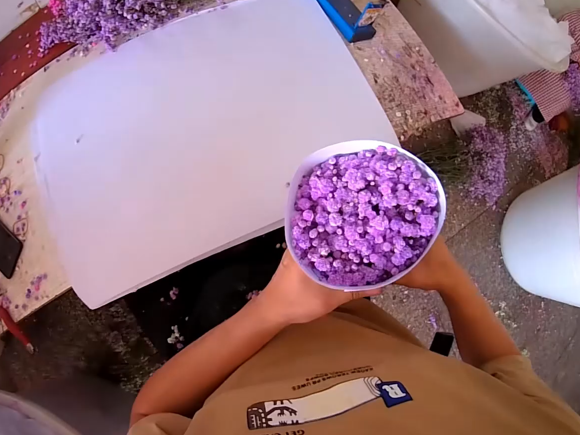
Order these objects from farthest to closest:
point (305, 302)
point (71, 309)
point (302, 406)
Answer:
point (71, 309) > point (305, 302) > point (302, 406)

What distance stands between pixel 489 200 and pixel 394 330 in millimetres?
1267

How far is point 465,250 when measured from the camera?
124.6 cm

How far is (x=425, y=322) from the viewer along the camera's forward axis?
1.156 metres

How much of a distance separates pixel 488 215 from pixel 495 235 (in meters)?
0.111

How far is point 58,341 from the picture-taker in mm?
877

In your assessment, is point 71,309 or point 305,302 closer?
point 305,302

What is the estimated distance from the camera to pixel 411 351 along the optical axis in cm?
29.1

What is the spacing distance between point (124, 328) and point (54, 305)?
417 millimetres

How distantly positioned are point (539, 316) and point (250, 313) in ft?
6.299

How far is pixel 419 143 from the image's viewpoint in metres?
1.288

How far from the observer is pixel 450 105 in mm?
582

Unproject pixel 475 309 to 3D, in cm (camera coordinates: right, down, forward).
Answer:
(24.0, 11.3, 33.1)

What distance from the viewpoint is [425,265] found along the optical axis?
0.339 meters

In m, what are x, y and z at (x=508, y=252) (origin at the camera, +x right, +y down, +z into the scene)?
(1.091, 0.148, 1.249)

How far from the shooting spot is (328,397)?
22.6 cm

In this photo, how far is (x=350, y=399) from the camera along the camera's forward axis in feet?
0.710

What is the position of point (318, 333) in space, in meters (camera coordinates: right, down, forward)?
(0.032, 0.135, 0.338)

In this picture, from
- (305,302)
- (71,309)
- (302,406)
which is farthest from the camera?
(71,309)

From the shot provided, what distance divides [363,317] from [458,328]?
0.143 meters

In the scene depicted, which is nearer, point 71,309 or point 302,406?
point 302,406

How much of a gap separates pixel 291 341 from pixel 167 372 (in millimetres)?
155
